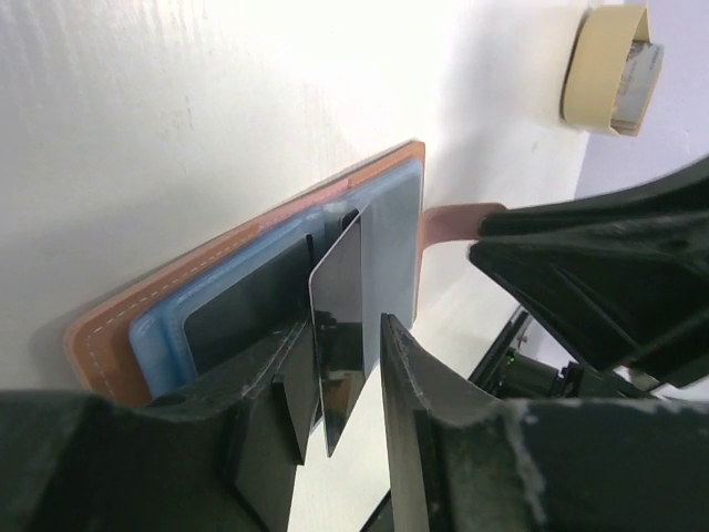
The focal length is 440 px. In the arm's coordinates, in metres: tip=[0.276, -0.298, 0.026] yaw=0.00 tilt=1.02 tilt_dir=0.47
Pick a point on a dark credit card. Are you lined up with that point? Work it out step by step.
Dark credit card: at (341, 316)
Going straight down, the gripper lands at: (334, 312)
Gap right in the picture: about 0.006 m
Gap up in the picture: about -0.005 m
Picture right, in the arm's axes = (cos(yaw), sin(yaw)) = (cos(0.00), sin(0.00)) = (1.000, 0.000)
Picture up, in the arm's axes = (-sin(yaw), cos(yaw)) = (0.000, 1.000)
Move = gap right * picture right + gap up * picture up = 0.006 * (1.000, 0.000) + (-0.005) * (0.000, 1.000) = (0.006, -0.005) m
Target = tip + move = (0.276, -0.298) + (0.006, -0.005) = (0.282, -0.303) m
Distance to move = sqrt(0.006^2 + (-0.005)^2) = 0.008 m
Lined up (within 0.02 m)? 0.008 < 0.02, so yes
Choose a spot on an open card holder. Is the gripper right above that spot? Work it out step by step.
Open card holder: at (106, 347)
Going straight down, the gripper lands at: (334, 312)
Gap right in the picture: about -0.068 m
Gap up in the picture: about 0.022 m (measured parallel to the ground, though from here the point appears below the landing spot)
Picture right, in the arm's axes = (cos(yaw), sin(yaw)) = (cos(0.00), sin(0.00)) = (1.000, 0.000)
Picture up, in the arm's axes = (-sin(yaw), cos(yaw)) = (0.000, 1.000)
Move = gap right * picture right + gap up * picture up = -0.068 * (1.000, 0.000) + 0.022 * (0.000, 1.000) = (-0.068, 0.022) m
Target = tip + move = (0.276, -0.298) + (-0.068, 0.022) = (0.208, -0.276) m
Distance to move = sqrt((-0.068)^2 + 0.022^2) = 0.071 m
Lined up (within 0.02 m)? 0.071 >= 0.02, so no
